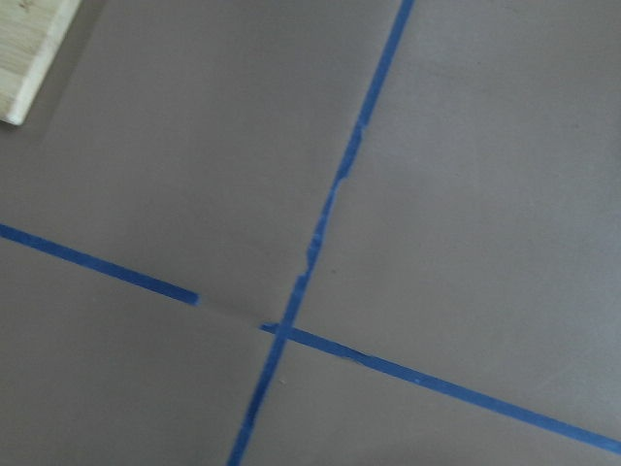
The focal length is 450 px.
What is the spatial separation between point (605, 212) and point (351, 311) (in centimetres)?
23.1

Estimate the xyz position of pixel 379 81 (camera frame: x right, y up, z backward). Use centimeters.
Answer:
(5.7, 12.7, -37.7)

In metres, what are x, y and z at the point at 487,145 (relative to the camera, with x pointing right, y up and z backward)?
(0.148, 0.073, -0.377)

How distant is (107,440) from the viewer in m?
0.340

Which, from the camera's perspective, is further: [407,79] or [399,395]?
[407,79]

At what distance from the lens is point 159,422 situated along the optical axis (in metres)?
0.343

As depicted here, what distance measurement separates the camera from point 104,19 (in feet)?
1.213

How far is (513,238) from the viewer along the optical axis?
14.61 inches

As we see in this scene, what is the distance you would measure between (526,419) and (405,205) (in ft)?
0.647

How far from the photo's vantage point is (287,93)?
372mm

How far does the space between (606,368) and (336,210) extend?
0.842 ft

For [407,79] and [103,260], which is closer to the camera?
[103,260]

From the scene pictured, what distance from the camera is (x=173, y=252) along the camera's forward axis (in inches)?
13.98

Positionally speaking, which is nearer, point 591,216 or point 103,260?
point 103,260

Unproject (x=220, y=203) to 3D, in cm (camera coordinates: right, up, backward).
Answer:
(-7.3, 2.3, -36.1)

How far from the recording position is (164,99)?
366 mm

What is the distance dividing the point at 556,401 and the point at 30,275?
42.9 cm

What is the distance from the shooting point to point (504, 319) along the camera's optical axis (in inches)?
14.36

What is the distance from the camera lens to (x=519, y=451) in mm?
356

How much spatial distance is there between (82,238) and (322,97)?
0.732 feet

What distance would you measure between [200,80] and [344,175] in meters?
0.142
